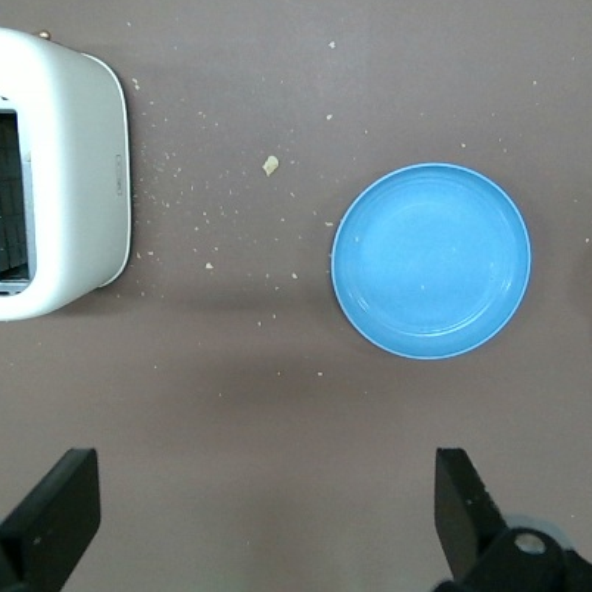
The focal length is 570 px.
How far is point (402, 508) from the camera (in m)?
0.630
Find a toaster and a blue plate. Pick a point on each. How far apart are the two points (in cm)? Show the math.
Toaster: pixel (37, 106), depth ≈ 41.3 cm
Blue plate: pixel (429, 261), depth ≈ 58.4 cm
Gap across the image ≈ 34.2 cm
Depth gap = 58.4 - 41.3 = 17.1 cm
Total distance = √(gap across the image² + depth gap²) = √(34.2² + 17.1²) = 38.2 cm
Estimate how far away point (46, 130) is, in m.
0.416
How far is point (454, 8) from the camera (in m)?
0.552
